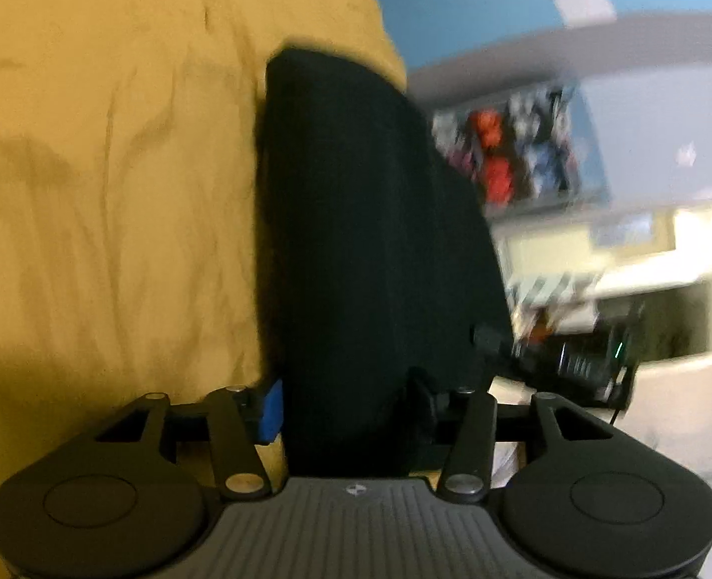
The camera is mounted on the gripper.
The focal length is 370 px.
Prompt: Report the depth value at the spot at 161,98. (Unit: m) Roughly is fine. Number only.
Response: 0.11

Prompt: The yellow bedspread @ 104,178 closer than 0.2 meters to the lens? True or false?
Response: true

Prompt: Estimate the true distance between the spot at 538,151 and the spot at 77,76. (Unit: m) Roughly is fine. Number only.
Response: 1.58

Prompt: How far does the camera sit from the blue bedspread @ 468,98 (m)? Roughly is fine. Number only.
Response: not visible

